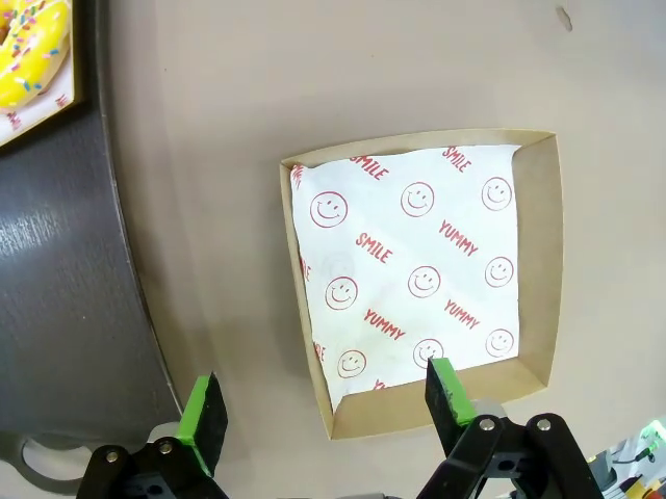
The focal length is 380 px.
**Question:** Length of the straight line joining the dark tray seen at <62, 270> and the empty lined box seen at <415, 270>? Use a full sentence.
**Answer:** The direct distance between the dark tray seen at <62, 270> and the empty lined box seen at <415, 270> works out to 8 inches.

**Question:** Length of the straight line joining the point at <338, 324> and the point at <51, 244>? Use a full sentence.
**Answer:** The direct distance between the point at <338, 324> and the point at <51, 244> works out to 7 inches.

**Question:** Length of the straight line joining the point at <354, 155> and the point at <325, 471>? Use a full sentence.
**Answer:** The direct distance between the point at <354, 155> and the point at <325, 471> works out to 8 inches.

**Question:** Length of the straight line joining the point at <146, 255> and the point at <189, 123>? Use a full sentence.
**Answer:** The direct distance between the point at <146, 255> and the point at <189, 123> works out to 3 inches.

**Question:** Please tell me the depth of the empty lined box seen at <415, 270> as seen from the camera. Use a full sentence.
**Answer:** From the viewpoint of this photo, the empty lined box seen at <415, 270> is 8 inches away.

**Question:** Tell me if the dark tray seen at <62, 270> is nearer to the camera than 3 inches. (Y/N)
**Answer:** N

